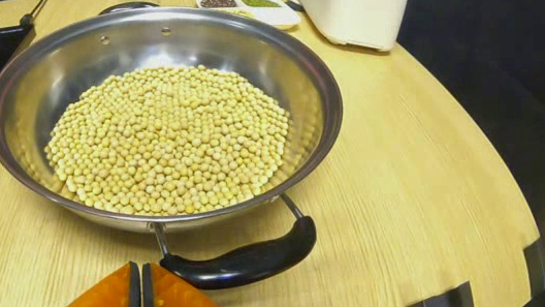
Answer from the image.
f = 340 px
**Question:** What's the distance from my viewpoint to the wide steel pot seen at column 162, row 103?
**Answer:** 25.6 cm.

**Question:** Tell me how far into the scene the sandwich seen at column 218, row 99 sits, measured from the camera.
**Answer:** Not in view.

